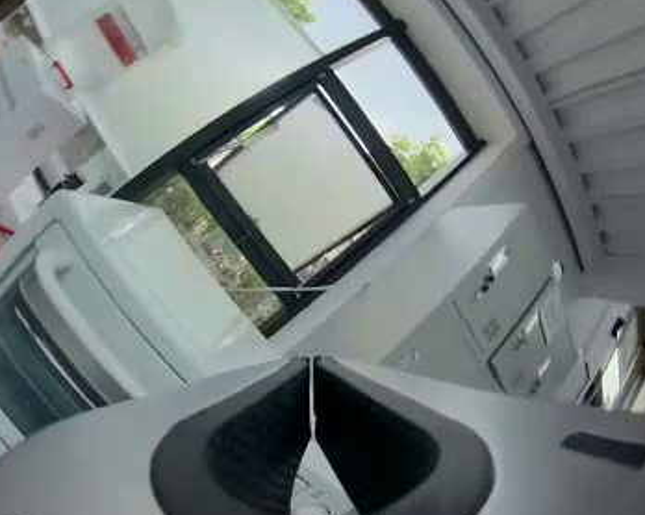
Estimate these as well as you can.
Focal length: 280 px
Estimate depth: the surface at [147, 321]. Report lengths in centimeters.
Roughly 20.1 cm.

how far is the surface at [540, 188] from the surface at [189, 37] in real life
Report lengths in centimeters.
Roughly 230.4 cm.

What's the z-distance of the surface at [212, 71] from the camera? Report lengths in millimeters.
Roughly 1226 mm.

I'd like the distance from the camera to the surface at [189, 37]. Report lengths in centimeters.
Roughly 116.6 cm.

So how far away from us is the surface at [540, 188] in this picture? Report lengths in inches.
Roughly 60.0 in.

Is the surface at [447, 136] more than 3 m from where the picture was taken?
No.

